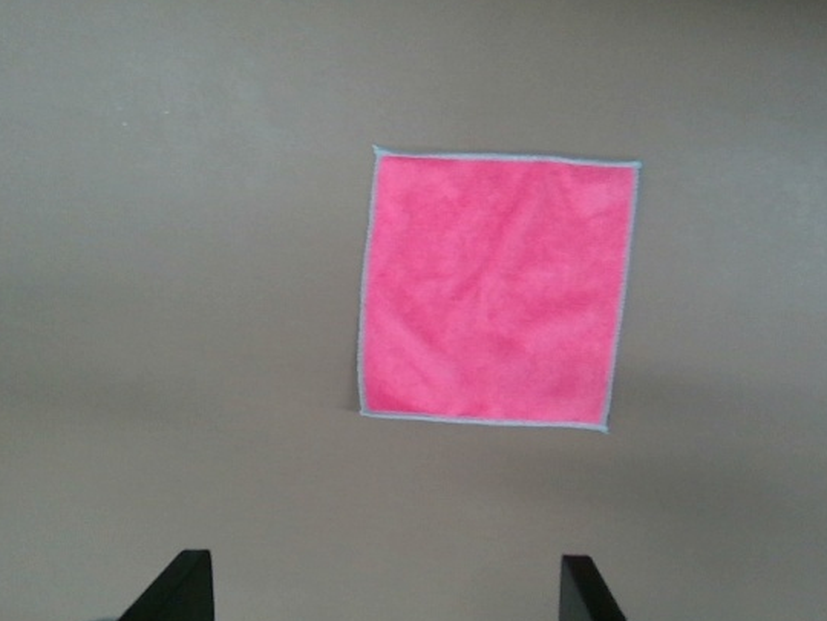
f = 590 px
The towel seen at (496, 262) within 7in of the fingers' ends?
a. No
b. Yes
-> a. No
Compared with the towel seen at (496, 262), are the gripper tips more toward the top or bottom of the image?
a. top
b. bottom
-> b. bottom
